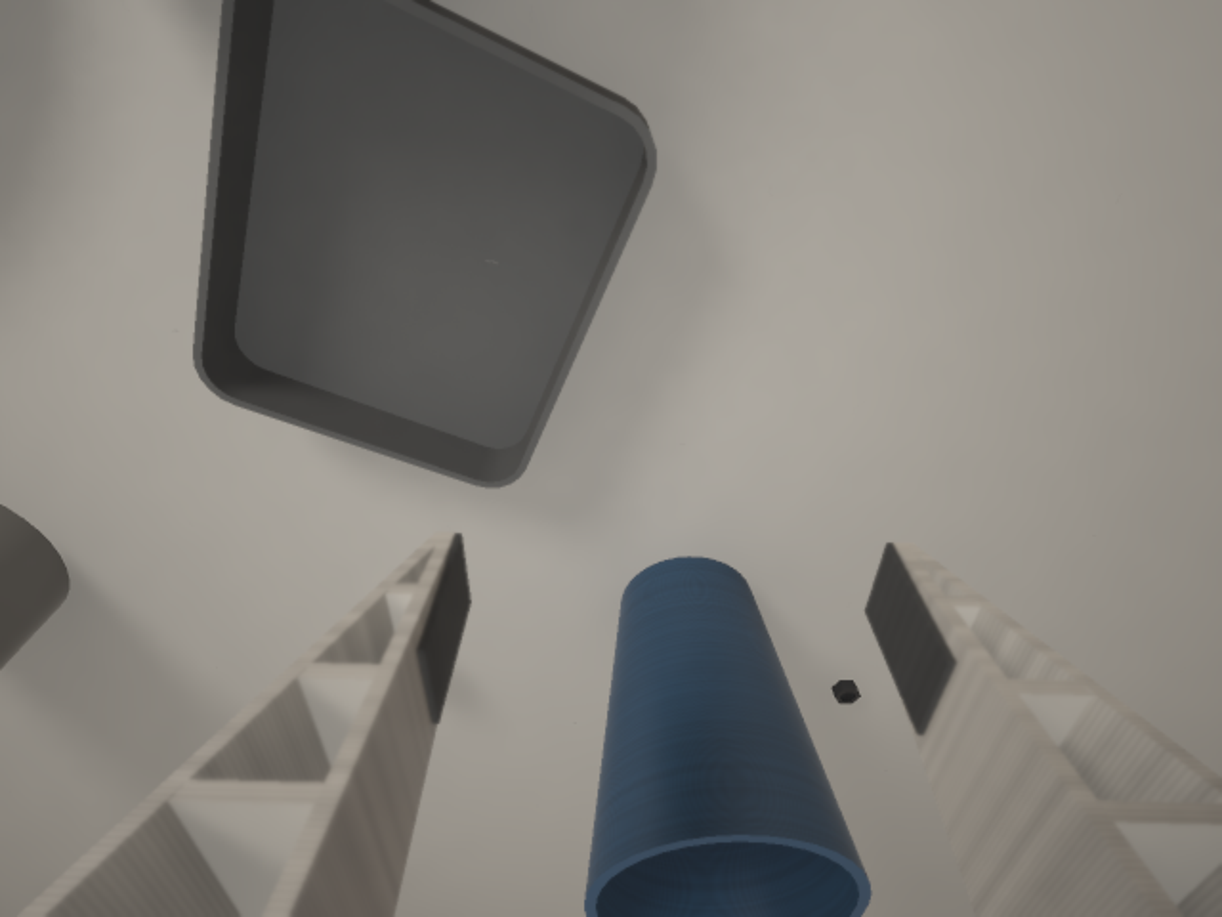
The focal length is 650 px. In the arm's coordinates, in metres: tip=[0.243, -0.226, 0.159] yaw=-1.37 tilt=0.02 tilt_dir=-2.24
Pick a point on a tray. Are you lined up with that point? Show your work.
Tray: pixel (407, 228)
Going straight down, the gripper lands at: (643, 331)
Error right in the picture ≈ -0.062 m
Error up in the picture ≈ 0.029 m
Picture right, in the arm's axes = (cos(yaw), sin(yaw)) = (cos(-1.37), sin(-1.37)) = (0.199, -0.980)
Picture up, in the arm's axes = (-sin(yaw), cos(yaw)) = (0.980, 0.199)
Move = error right × picture right + error up × picture up = -0.062 × (0.199, -0.980) + 0.029 × (0.980, 0.199) = (0.016, 0.067) m
New position = tip + move = (0.243, -0.226) + (0.016, 0.067) = (0.259, -0.159) m
Distance to move = √(0.016² + 0.067²) = 0.069 m
Lined up (within 0.02 m)? 0.069 ≥ 0.02, so no
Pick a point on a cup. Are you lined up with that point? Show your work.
Cup: pixel (711, 767)
Going straight down, the gripper lands at: (643, 331)
Error right in the picture ≈ 0.017 m
Error up in the picture ≈ -0.078 m
Picture right, in the arm's axes = (cos(yaw), sin(yaw)) = (cos(-1.37), sin(-1.37)) = (0.199, -0.980)
Picture up, in the arm's axes = (-sin(yaw), cos(yaw)) = (0.980, 0.199)
Move = error right × picture right + error up × picture up = 0.017 × (0.199, -0.980) + (-0.078) × (0.980, 0.199) = (-0.073, -0.032) m
New position = tip + move = (0.243, -0.226) + (-0.073, -0.032) = (0.170, -0.258) m
Distance to move = √((-0.073)² + (-0.032)²) = 0.080 m
Lined up (within 0.02 m)? 0.080 ≥ 0.02, so no
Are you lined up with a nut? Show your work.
Nut: pixel (846, 692)
Going straight down, the gripper lands at: (643, 331)
Error right in the picture ≈ 0.092 m
Error up in the picture ≈ -0.158 m
Picture right, in the arm's axes = (cos(yaw), sin(yaw)) = (cos(-1.37), sin(-1.37)) = (0.199, -0.980)
Picture up, in the arm's axes = (-sin(yaw), cos(yaw)) = (0.980, 0.199)
Move = error right × picture right + error up × picture up = 0.092 × (0.199, -0.980) + (-0.158) × (0.980, 0.199) = (-0.137, -0.122) m
New position = tip + move = (0.243, -0.226) + (-0.137, -0.122) = (0.106, -0.348) m
Distance to move = √((-0.137)² + (-0.122)²) = 0.183 m
Lined up (within 0.02 m)? 0.183 ≥ 0.02, so no
